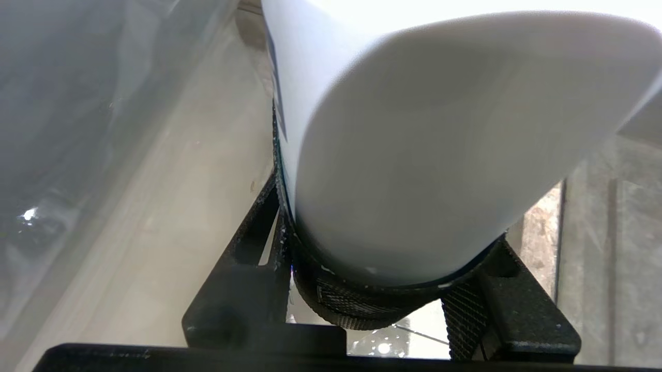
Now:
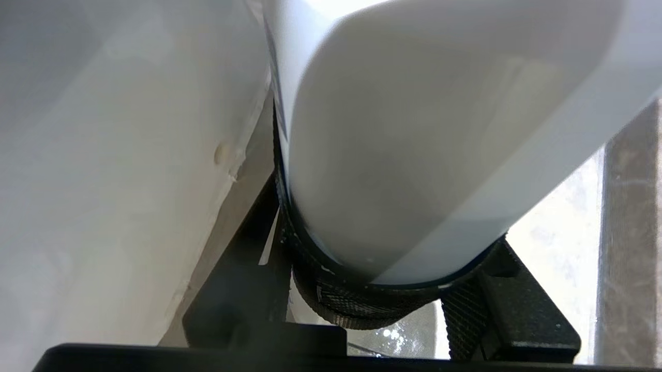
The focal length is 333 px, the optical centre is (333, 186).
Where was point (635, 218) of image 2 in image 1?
[514, 236]
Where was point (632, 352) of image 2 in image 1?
hidden
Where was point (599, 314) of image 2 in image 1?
hidden
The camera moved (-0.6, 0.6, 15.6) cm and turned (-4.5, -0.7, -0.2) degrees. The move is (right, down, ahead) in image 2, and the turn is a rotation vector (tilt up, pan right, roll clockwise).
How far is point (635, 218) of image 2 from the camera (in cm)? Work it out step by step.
In image 1: (514, 236)
Lens distortion: small
Corrected for the turn = (514, 236) rotated by (4.5, 0.7, 0.2) degrees = (518, 210)
Disparity in x = 518 - 635 = -117 px
Pixels from centre = 518 - 333 = 185 px
Depth = (focal length × move right - pixels from centre × move ahead) / disparity = (333 × (-0.6) - 185 × 15.6) / (-117) = (-199.8 - 2886) / (-117) = -3085.8 / (-117) = 26.4 cm
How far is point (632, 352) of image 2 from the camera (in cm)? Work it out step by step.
In image 1: hidden, so can't triangulate
Estimated depth ≈ 22.7 cm
